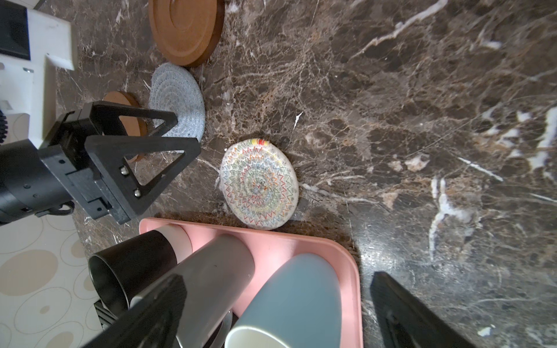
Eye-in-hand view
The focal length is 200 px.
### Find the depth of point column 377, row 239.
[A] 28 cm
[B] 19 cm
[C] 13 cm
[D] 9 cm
[B] 19 cm

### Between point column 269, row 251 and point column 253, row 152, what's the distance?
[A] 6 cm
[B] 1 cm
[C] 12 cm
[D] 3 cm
[C] 12 cm

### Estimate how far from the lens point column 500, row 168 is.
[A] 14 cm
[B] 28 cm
[A] 14 cm

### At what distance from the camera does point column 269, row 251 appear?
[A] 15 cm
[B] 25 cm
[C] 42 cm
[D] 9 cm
[B] 25 cm

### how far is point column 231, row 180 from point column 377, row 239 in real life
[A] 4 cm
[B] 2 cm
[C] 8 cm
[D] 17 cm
[D] 17 cm

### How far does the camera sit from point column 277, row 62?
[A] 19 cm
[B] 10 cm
[A] 19 cm

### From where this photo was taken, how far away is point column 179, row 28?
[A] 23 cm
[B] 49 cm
[A] 23 cm

